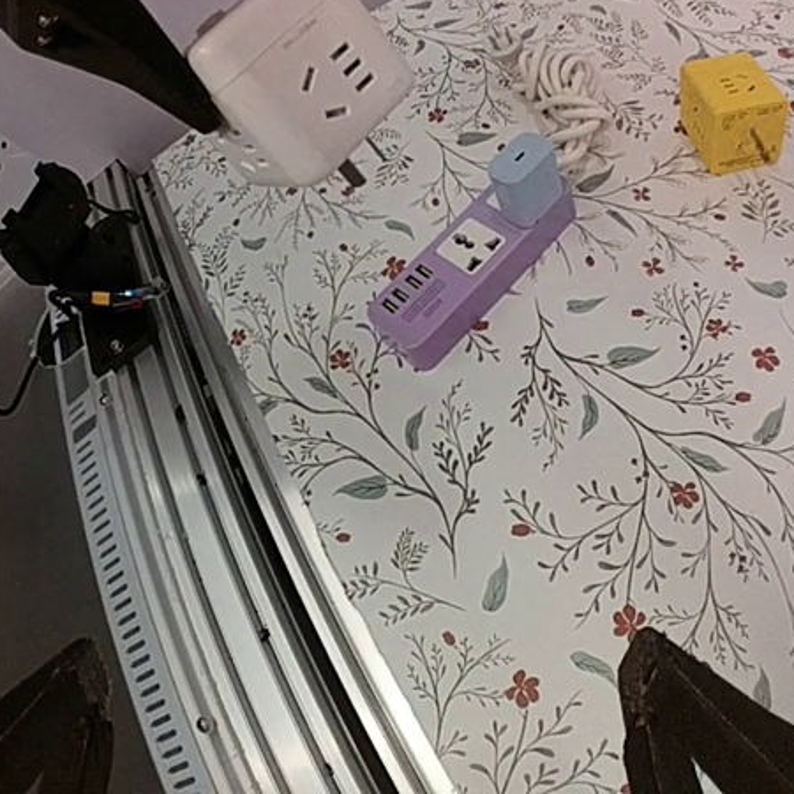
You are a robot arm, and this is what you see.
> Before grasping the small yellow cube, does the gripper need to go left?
no
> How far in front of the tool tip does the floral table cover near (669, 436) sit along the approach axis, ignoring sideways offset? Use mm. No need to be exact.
193 mm
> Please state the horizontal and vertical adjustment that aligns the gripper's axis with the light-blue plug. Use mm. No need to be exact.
98 mm right, then 55 mm up
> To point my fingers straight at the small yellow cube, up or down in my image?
up
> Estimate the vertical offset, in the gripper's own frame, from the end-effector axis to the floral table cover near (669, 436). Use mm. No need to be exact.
73 mm down
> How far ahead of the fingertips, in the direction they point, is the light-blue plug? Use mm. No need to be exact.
284 mm
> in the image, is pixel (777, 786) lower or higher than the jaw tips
lower
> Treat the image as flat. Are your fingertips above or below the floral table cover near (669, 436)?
below
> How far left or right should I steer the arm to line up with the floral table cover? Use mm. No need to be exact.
172 mm right
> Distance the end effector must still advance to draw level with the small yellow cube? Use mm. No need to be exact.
283 mm
